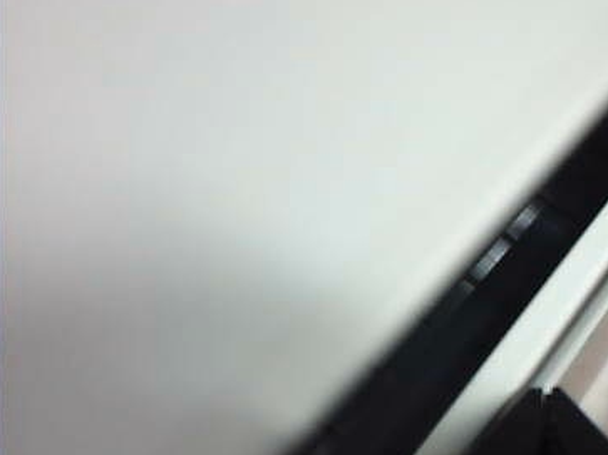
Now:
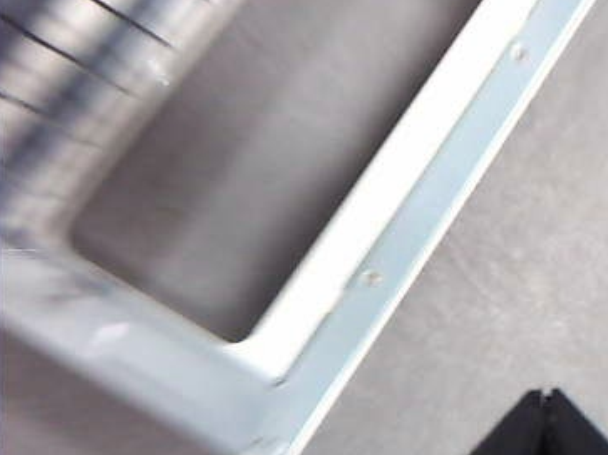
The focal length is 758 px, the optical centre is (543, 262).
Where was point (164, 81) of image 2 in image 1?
out of view
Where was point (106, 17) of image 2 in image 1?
out of view
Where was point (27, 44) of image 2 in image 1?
out of view
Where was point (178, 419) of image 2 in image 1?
out of view
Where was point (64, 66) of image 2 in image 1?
out of view
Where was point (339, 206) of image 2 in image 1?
out of view
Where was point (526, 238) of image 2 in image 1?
out of view
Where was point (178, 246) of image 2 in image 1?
out of view
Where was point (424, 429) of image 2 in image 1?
out of view
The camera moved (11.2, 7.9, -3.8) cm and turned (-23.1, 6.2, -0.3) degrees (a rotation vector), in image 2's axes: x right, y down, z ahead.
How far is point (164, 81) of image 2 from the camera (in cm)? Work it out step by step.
Same point in image 1: out of view, so can't triangulate
Estimated depth ≈ 35.3 cm
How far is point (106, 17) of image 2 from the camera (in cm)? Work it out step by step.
Same point in image 1: out of view, so can't triangulate
Estimated depth ≈ 30.9 cm
